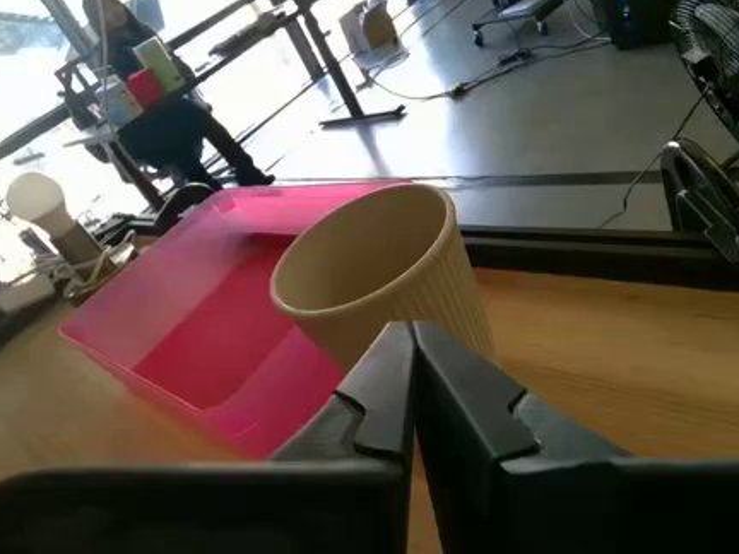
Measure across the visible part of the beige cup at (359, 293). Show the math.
True size ≈ 7.3 cm
Edge pixels: (286, 315), (468, 262)
Size in the image = √((468 - 286)² + (315 - 262)²) = 190 px
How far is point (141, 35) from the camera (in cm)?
273.2
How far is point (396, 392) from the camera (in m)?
0.073
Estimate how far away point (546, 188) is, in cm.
197.3
